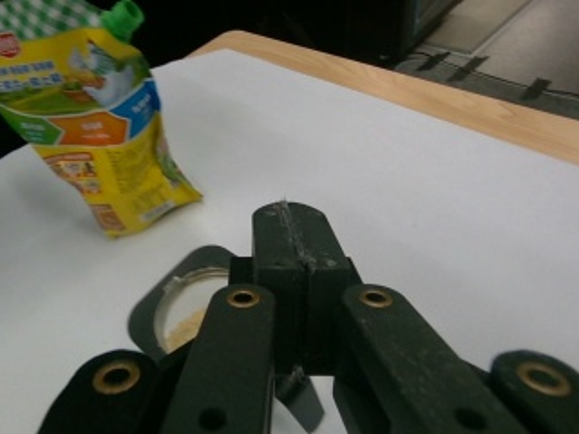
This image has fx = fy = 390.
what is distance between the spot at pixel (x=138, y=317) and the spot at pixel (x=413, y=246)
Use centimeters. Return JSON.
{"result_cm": 20.9}
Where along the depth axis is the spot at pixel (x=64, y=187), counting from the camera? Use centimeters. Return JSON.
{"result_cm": 41.9}
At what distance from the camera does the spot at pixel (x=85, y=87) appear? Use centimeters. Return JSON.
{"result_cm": 26.2}
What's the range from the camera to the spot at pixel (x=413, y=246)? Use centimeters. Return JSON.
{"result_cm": 31.3}
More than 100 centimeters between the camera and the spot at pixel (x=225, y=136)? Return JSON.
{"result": false}
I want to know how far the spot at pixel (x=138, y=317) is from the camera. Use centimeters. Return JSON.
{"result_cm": 21.0}
